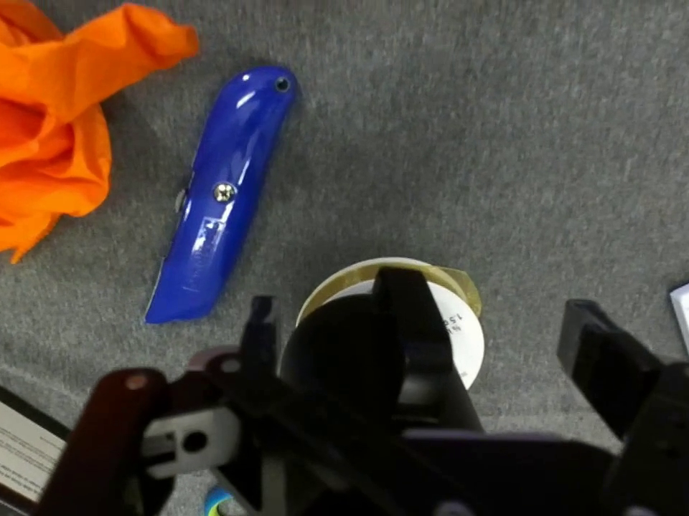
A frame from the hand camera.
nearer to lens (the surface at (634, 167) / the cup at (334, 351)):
The cup at (334, 351)
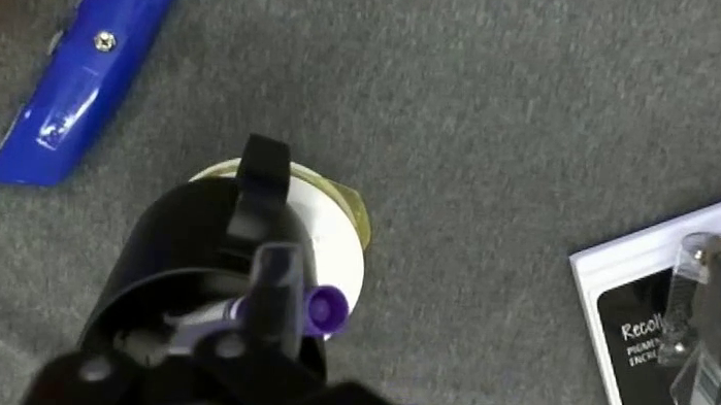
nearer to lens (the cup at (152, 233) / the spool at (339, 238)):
The cup
